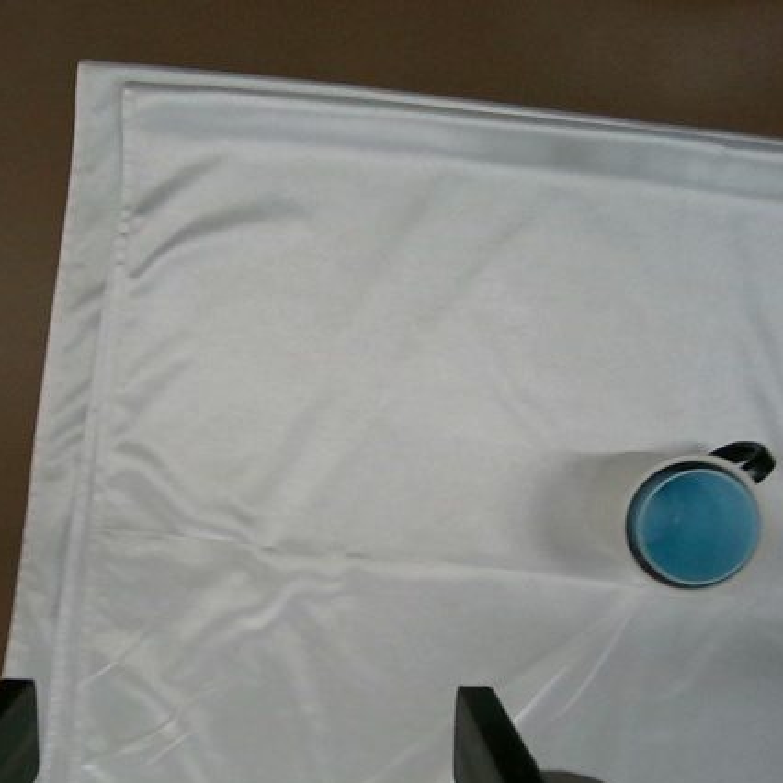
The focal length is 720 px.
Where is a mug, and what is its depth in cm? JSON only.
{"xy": [684, 515], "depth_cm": 52.7}
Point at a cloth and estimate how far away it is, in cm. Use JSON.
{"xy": [357, 317], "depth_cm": 55.8}
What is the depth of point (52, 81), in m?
0.571
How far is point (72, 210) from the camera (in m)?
0.575
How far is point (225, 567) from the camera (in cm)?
57.9
